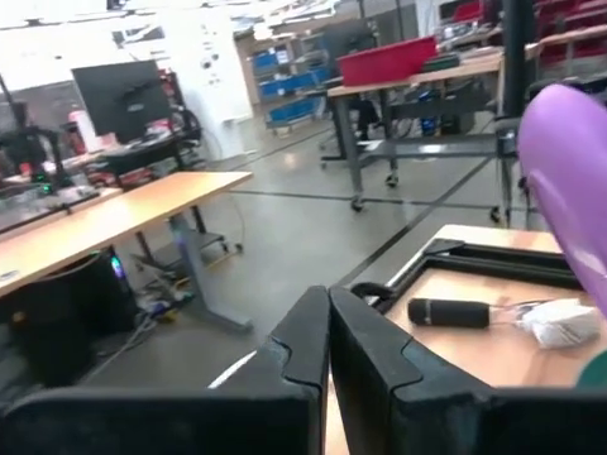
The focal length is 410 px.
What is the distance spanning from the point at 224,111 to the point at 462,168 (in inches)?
131.19

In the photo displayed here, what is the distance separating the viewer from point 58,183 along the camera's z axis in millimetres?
2365

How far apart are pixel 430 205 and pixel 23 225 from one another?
2623 millimetres

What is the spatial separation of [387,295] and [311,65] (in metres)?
5.437

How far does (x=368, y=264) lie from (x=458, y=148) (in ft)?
4.224

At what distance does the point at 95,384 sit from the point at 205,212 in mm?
2222

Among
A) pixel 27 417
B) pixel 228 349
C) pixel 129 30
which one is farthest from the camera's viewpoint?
pixel 129 30

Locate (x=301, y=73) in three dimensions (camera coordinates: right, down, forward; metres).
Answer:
(-0.030, -2.095, 5.594)

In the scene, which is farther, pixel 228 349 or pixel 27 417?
pixel 228 349

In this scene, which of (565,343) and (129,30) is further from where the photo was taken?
(129,30)

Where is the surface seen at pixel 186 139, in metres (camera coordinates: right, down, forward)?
(-0.789, -0.592, 2.737)

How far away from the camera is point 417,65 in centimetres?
250.4

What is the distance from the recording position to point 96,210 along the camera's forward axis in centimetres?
208.3

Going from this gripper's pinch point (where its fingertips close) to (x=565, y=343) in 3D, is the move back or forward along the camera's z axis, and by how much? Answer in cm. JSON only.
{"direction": "forward", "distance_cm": 40.3}

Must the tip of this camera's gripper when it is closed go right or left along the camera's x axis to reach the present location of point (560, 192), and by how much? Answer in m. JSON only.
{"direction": "right", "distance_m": 0.111}

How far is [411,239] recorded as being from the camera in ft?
8.849

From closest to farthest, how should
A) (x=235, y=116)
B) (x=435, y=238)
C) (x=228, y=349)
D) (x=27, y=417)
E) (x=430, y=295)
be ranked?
(x=27, y=417) < (x=430, y=295) < (x=435, y=238) < (x=228, y=349) < (x=235, y=116)

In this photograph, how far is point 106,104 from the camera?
2.554 meters

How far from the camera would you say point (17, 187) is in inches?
88.48

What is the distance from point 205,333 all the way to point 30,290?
873 millimetres

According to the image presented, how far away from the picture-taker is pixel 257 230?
344.4cm

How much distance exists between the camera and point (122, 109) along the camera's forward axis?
2635mm

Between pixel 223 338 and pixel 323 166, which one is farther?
pixel 323 166

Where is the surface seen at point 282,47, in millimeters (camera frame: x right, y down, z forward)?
(-290, -2473, 5618)

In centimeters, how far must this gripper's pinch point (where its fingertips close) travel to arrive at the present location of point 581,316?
53.1

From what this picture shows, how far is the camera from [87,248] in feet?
5.072

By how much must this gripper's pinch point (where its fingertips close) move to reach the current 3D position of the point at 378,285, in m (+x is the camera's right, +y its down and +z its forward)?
(0.116, 0.074, 0.565)
